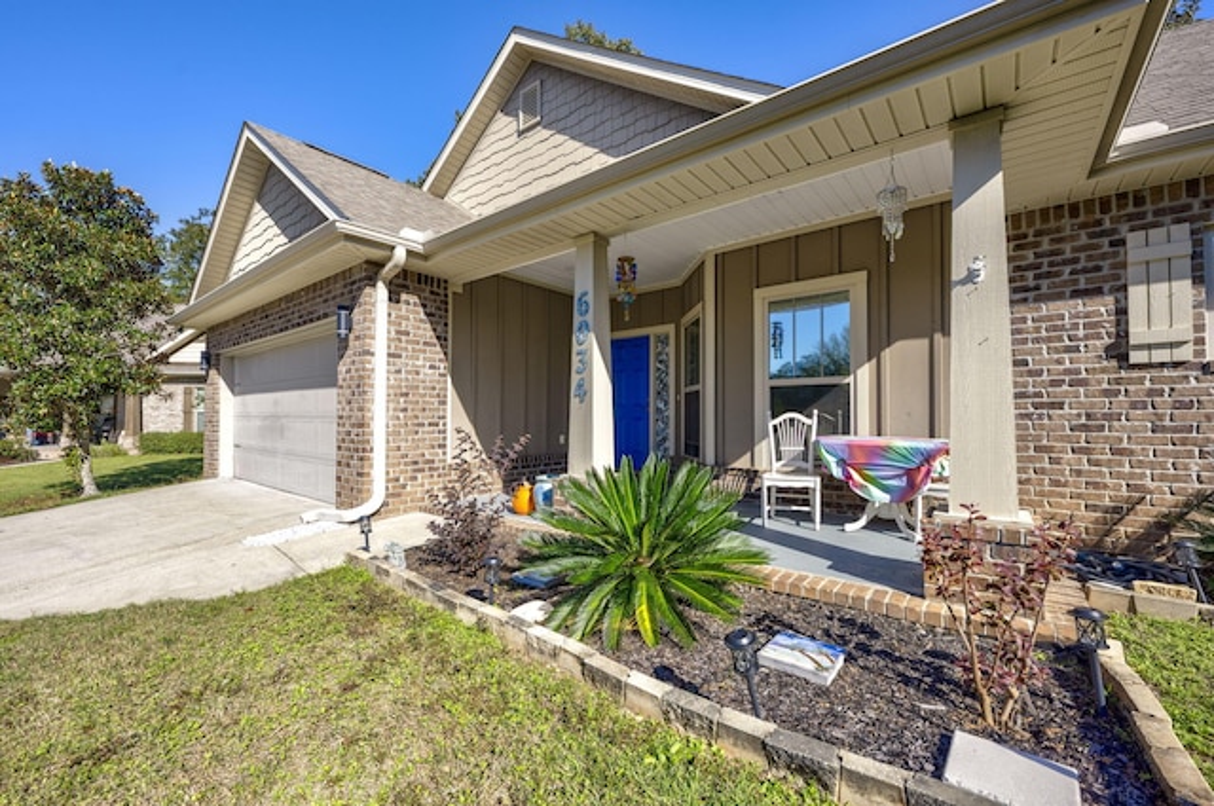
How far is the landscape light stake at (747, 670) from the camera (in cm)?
181.8
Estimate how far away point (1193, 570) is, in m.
2.836
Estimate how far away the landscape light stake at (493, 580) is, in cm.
320.7
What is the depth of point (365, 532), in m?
4.250
